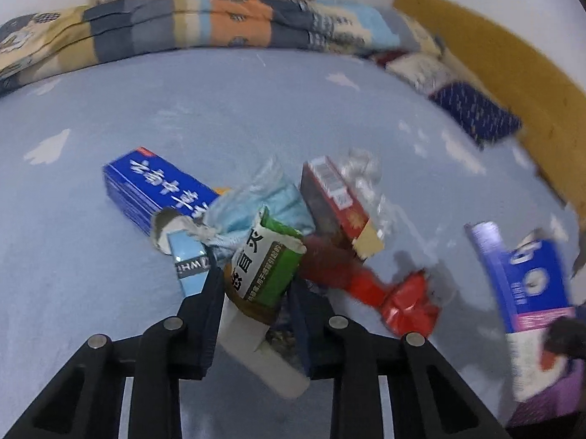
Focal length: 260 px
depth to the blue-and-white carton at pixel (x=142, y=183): 0.188 m
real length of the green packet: 0.041 m
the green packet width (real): 0.028 m
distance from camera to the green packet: 0.118 m
